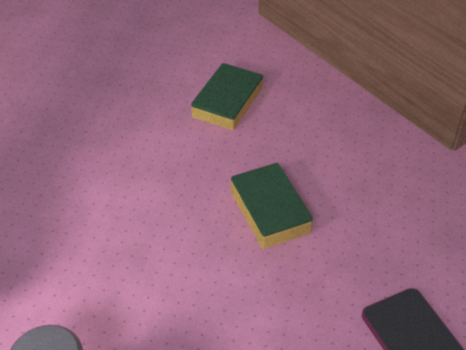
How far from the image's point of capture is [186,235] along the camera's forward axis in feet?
2.90

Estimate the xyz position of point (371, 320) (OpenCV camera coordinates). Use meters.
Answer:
(0.151, 0.158, 0.796)

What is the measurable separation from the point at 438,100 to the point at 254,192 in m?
0.28

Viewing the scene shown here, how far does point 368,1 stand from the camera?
981mm

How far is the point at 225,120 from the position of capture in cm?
100.2

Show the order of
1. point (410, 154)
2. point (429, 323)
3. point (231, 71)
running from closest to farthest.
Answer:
point (429, 323), point (410, 154), point (231, 71)

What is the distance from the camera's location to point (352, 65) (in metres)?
1.07

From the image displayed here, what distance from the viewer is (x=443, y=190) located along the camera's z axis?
0.94 m

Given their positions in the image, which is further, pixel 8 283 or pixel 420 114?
pixel 420 114

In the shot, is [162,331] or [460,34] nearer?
[162,331]

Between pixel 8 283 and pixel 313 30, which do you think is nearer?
pixel 8 283

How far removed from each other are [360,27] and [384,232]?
30.3 centimetres

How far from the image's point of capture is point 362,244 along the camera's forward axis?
34.54 inches

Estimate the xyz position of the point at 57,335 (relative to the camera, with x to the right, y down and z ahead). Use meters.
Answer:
(-0.156, 0.142, 0.654)

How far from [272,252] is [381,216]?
148 mm

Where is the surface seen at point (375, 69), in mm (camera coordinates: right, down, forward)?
(200, -148, 1033)

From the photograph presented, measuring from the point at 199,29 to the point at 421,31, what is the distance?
384 millimetres

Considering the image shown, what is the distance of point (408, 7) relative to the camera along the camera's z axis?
92.8 centimetres

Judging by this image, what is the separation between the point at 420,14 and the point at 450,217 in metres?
0.26

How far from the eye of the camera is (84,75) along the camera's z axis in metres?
1.09

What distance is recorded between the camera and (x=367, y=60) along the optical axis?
1038 mm

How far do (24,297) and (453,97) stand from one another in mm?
579

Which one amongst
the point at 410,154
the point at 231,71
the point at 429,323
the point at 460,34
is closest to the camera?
the point at 429,323
